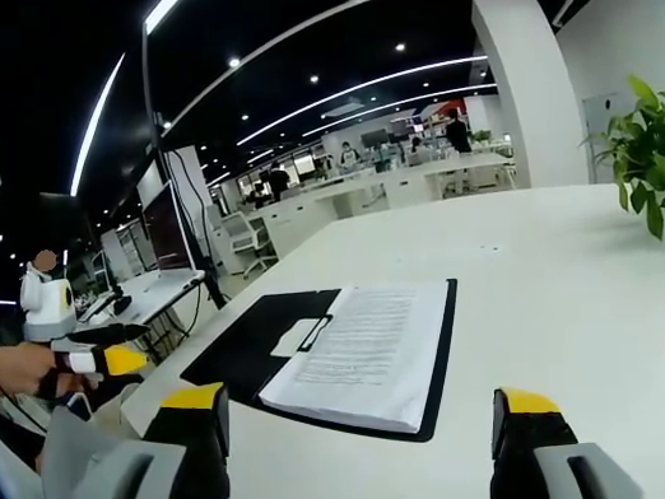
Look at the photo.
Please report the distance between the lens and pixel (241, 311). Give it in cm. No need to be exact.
66 centimeters
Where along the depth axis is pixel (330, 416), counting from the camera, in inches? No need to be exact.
10 inches
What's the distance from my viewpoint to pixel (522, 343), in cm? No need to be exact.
26 centimeters
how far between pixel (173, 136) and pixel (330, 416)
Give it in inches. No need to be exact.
201 inches
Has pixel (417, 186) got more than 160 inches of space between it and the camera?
No
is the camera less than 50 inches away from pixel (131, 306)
Yes
